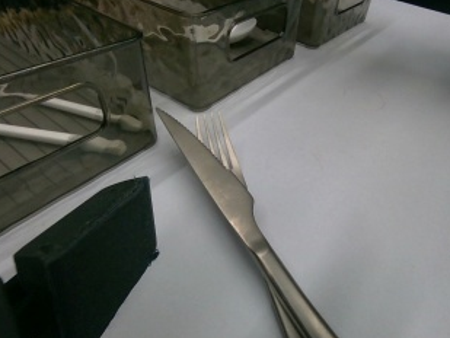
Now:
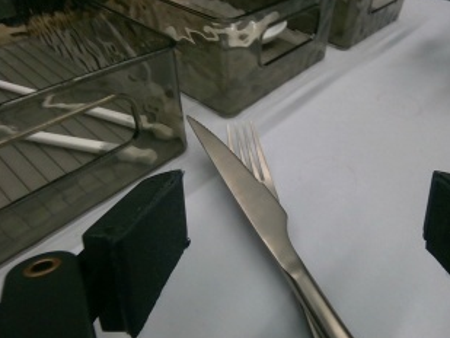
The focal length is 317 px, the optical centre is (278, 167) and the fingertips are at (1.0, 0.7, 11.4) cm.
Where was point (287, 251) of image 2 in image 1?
[252, 232]
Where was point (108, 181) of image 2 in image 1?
[76, 171]
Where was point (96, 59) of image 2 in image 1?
[64, 53]
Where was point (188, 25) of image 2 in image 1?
[157, 21]
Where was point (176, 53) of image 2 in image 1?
[146, 48]
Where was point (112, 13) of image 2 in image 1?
[79, 6]
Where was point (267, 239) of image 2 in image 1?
[233, 221]
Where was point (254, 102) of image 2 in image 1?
[224, 97]
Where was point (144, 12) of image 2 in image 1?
[114, 9]
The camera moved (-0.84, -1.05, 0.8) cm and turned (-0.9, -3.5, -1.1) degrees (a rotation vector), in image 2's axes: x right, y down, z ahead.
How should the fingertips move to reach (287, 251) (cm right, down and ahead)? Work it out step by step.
In image 1: (252, 232)
Lens distortion: small
With the camera's turn undone = (252, 232) rotated by (0.9, 3.5, 1.1) degrees = (270, 226)
Disparity in y = 226 - 251 = -25 px
Pixels from centre = 226 - 167 = 59 px
Depth = (focal length * move down - pixels from centre * move ahead) / disparity = (317 * (-1.05) - 59 * 0.8) / (-25) = (-332.85 - 47.2) / (-25) = -380.05 / (-25) = 15.2 cm
Right of the camera = (x - centre x) * depth / focal length = (287 - 278) * 15.2 / 317 = 0.4 cm
Down from the camera = (y - centre y) * depth / focal length = (251 - 167) * 15.2 / 317 = 4.0 cm
Offset = (right, down, depth) - fingertips = (0.4, 4.0, 15.2) - (1.0, 0.7, 11.4) = (-0.6, 3.3, 3.8) cm
Would closing now pinch that exact spot? no
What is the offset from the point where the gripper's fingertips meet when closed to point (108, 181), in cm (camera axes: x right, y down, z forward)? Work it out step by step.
In image 1: (76, 171)
Lens distortion: small
With the camera's turn undone = (76, 171) rotated by (0.9, 3.5, 1.1) degrees = (102, 162)
Disparity in y = 162 - 181 = -19 px
Pixels from centre = 162 - 167 = -5 px
Depth = (focal length * move down - pixels from centre * move ahead) / disparity = (317 * (-1.05) - (-5) * 0.8) / (-19) = (-332.85 - (-4)) / (-19) = -328.85 / (-19) = 17.3 cm
Right of the camera = (x - centre x) * depth / focal length = (108 - 278) * 17.3 / 317 = -9.3 cm
Down from the camera = (y - centre y) * depth / focal length = (181 - 167) * 17.3 / 317 = 0.8 cm
Offset = (right, down, depth) - fingertips = (-9.3, 0.8, 17.3) - (1.0, 0.7, 11.4) = (-10.3, 0.1, 5.9) cm
Would closing now pinch that exact spot? no
